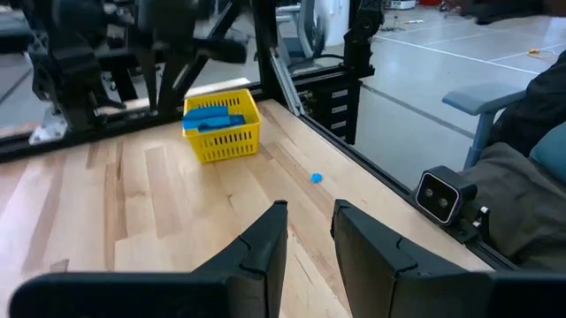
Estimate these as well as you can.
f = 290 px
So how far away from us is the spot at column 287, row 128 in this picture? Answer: About 51.2 cm.
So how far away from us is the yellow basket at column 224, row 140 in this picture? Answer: About 41.4 cm.
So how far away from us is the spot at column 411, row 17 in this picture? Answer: About 530.1 cm.
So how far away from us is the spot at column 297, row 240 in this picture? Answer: About 30.0 cm.
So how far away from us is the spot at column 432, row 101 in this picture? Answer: About 261.3 cm.
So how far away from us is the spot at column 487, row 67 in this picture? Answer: About 324.1 cm.
